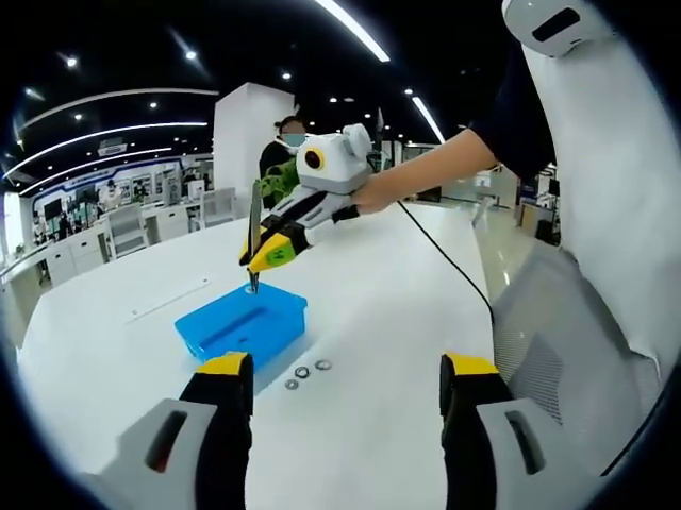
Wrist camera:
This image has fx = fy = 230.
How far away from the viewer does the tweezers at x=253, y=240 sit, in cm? 20.7 cm
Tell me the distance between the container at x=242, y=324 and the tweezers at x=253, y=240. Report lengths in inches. 7.3 in
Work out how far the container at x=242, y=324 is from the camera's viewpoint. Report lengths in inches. 12.6 in
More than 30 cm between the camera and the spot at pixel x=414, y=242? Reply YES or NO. YES
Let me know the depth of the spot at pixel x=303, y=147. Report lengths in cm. 23.2 cm
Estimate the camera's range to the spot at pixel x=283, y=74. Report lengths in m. 2.576 m
